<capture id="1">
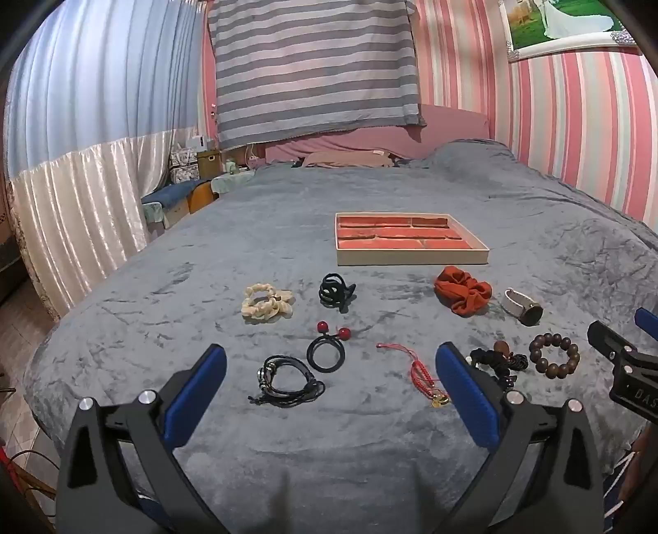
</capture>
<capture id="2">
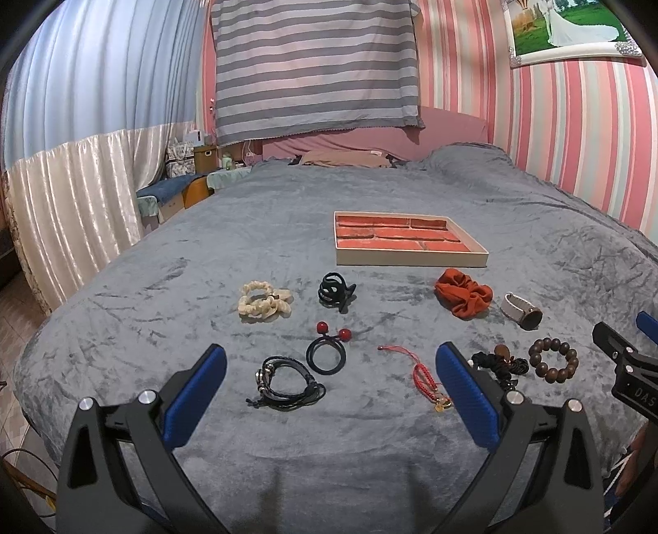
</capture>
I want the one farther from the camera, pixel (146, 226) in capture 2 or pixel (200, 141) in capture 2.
pixel (200, 141) in capture 2
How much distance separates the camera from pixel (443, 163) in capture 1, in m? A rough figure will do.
1.5
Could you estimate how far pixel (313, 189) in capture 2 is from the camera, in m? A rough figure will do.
1.0
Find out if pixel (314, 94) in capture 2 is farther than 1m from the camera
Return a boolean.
True
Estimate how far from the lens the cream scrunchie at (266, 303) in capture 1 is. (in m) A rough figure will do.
0.4
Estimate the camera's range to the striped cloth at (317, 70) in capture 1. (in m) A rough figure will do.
1.6
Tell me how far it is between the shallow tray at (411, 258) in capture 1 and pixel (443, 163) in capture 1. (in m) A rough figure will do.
1.4
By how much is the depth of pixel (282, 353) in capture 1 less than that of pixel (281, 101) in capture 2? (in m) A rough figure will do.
1.4
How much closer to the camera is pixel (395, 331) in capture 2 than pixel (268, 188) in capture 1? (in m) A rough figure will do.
0.8
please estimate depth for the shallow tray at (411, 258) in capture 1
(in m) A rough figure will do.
0.5
